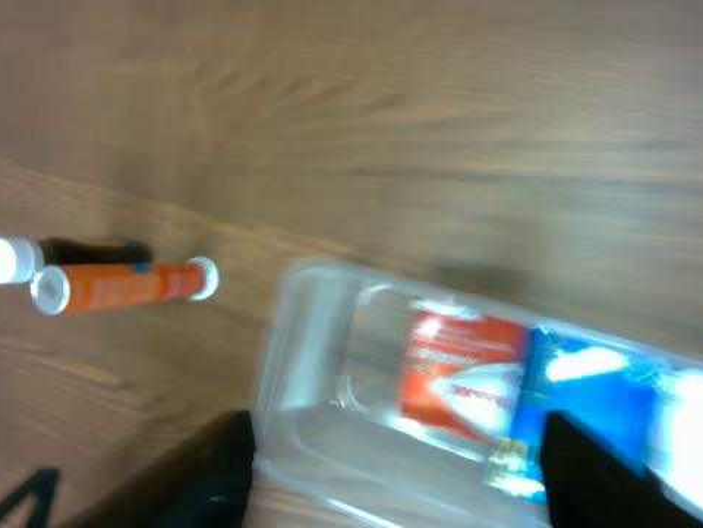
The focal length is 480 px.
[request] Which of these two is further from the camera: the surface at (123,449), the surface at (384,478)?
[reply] the surface at (123,449)
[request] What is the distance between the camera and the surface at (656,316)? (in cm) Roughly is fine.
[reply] 29 cm
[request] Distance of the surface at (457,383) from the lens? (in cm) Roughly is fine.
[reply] 31 cm
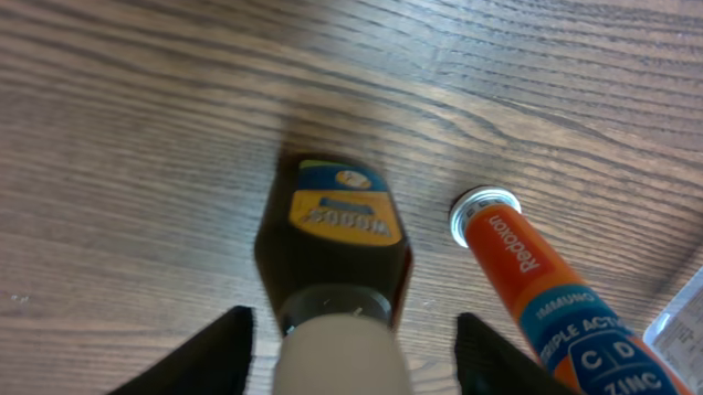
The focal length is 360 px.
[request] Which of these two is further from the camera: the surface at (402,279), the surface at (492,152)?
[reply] the surface at (492,152)
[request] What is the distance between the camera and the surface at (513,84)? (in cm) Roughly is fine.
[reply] 15 cm
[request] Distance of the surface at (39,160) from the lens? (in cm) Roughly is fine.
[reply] 15 cm
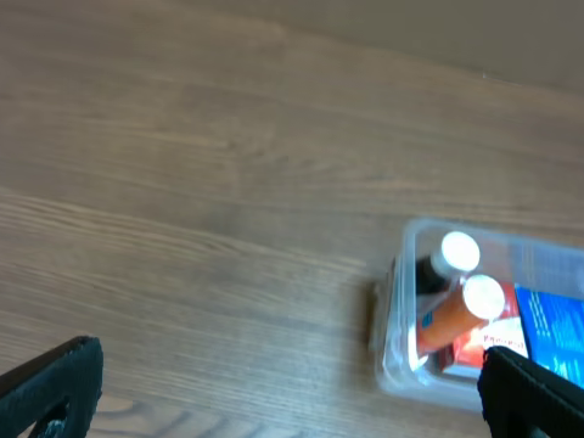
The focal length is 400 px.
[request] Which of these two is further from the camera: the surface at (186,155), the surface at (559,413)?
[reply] the surface at (186,155)
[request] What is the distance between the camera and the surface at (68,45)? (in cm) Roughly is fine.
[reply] 51 cm
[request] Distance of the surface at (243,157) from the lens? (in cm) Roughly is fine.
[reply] 45 cm
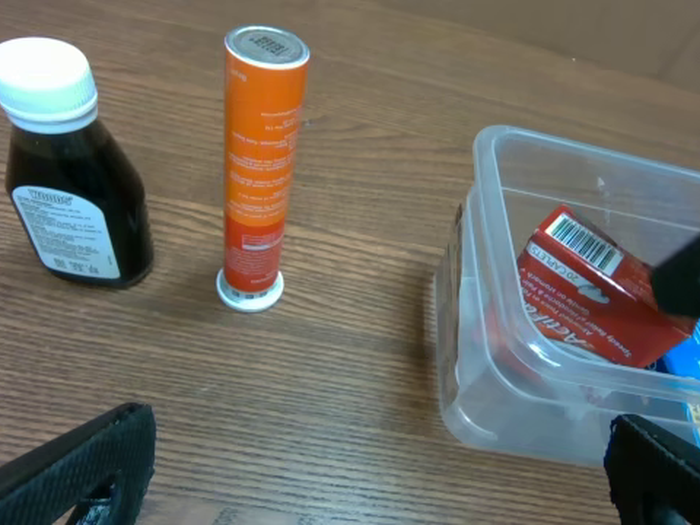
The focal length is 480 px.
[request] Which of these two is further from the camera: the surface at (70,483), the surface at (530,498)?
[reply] the surface at (530,498)
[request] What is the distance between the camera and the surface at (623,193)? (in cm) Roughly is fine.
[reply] 24 cm
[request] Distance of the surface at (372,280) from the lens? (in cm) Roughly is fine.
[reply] 28 cm
